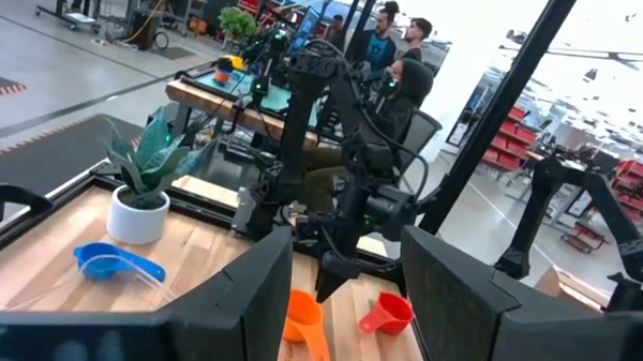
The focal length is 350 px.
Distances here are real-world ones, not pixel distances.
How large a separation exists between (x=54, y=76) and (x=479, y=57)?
471.7 cm

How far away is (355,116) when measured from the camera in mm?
598

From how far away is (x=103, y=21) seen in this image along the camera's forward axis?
15.395ft

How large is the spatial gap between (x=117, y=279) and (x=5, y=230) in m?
0.18

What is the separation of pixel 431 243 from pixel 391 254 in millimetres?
897

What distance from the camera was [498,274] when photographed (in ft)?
0.24

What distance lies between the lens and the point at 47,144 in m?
2.30

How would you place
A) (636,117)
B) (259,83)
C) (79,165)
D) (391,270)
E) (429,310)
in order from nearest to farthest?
1. (429,310)
2. (391,270)
3. (259,83)
4. (79,165)
5. (636,117)

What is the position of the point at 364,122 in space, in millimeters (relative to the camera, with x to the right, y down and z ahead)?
(74, -98, 593)

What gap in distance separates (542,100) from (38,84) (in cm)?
569.9

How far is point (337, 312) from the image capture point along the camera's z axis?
27.16 inches

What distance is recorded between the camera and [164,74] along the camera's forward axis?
4564 mm

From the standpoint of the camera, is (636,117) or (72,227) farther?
(636,117)

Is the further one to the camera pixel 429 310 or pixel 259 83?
pixel 259 83

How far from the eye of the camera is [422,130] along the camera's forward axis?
2.25 m

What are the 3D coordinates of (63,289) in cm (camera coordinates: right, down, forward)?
(-37.8, 16.0, 50.0)

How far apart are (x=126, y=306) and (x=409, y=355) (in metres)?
0.51

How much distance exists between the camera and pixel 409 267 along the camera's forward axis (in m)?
0.10

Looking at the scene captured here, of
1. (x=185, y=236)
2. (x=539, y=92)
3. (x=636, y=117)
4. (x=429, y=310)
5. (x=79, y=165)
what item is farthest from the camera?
(x=539, y=92)

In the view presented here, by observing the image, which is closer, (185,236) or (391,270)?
(185,236)

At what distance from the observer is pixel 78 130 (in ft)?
8.56

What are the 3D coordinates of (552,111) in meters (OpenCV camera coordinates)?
(3.077, -0.914, 4.614)

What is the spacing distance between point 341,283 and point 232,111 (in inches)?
54.88
